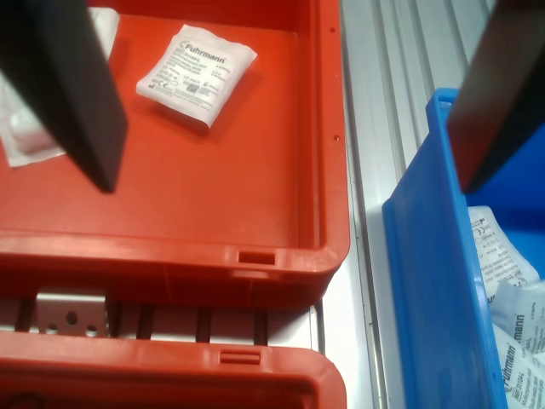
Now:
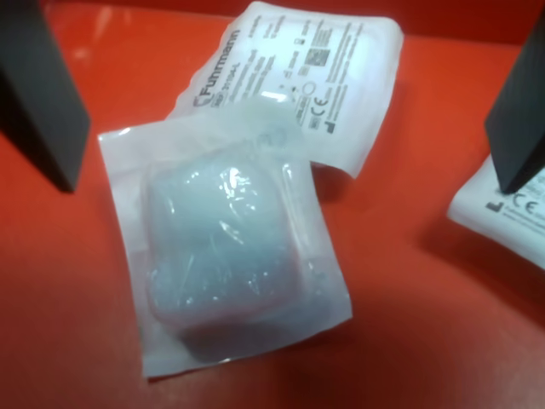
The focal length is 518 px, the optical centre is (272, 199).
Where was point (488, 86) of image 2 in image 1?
[166, 40]
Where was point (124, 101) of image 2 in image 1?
out of view
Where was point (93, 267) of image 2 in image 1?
out of view
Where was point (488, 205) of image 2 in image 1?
[149, 86]
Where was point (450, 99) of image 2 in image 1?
[148, 46]
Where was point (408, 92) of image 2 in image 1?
[128, 44]
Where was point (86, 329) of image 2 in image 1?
out of view
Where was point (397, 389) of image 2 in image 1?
[121, 159]
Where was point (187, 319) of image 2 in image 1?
[27, 134]
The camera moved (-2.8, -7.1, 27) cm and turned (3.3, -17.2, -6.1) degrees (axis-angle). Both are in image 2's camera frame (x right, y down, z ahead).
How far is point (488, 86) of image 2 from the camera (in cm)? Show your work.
Match in image 1: (166, 40)
Lens distortion: small
Without the rotation = (166, 40) rotated by (-3.3, 17.2, 6.1) degrees = (339, 72)
Disparity in x = 339 - 488 = -149 px
Pixels from centre = 339 - 272 = 67 px
Depth = (focal length * move right - pixels from centre * move ahead) / disparity = (518 * (-2.8) - 67 * 27) / (-149) = (-1450.4 - 1809) / (-149) = -3259.4 / (-149) = 21.9 cm
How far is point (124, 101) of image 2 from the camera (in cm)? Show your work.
Match in image 1: out of view, so can't triangulate
Estimated depth ≈ 23.8 cm
